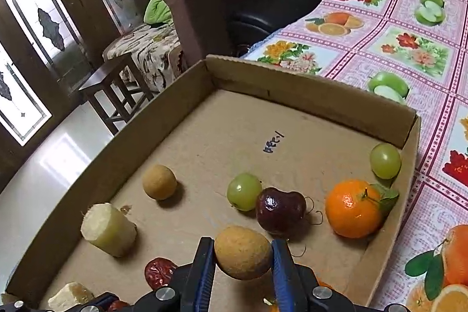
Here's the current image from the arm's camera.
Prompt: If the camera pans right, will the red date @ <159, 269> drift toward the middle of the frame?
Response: no

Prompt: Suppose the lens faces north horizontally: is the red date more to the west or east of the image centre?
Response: west

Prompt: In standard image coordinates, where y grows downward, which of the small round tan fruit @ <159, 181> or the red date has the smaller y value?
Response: the small round tan fruit

